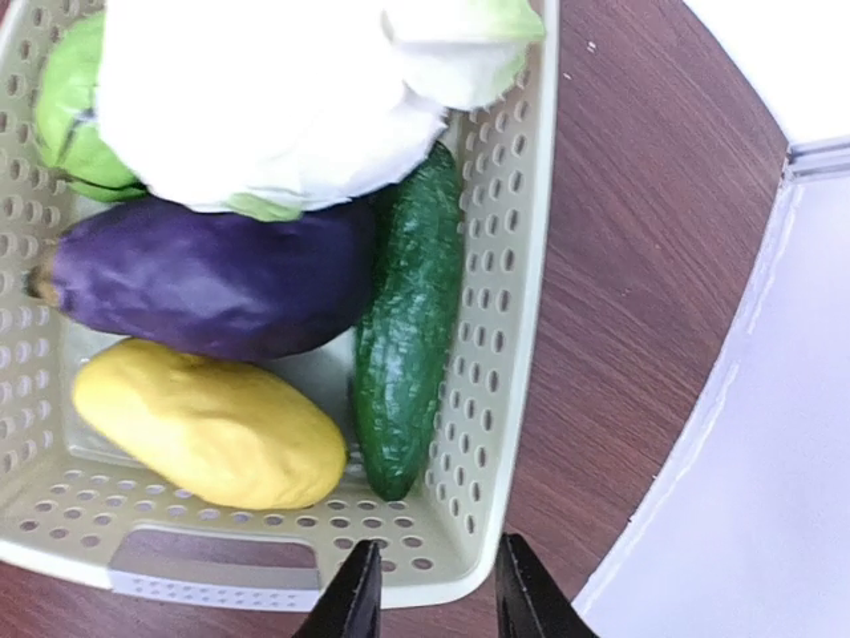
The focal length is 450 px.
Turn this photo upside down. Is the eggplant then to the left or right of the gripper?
right
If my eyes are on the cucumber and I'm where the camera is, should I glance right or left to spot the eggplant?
left
